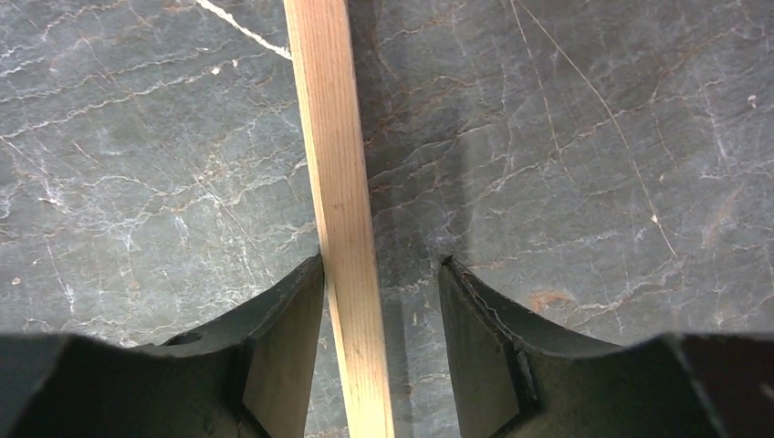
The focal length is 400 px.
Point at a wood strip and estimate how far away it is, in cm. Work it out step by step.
Location: (361, 373)
Edges: (316, 221), (370, 214)
Size in pixels = √((370 − 316)² + (221 − 214)²) = 54 px
Physical size ≈ 1.9 cm
Depth = focal length × physical size ÷ size in pixels = 400 × 1.9 ÷ 54 = 14.1 cm
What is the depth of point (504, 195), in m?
0.151
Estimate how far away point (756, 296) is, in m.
0.168
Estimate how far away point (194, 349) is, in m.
0.064
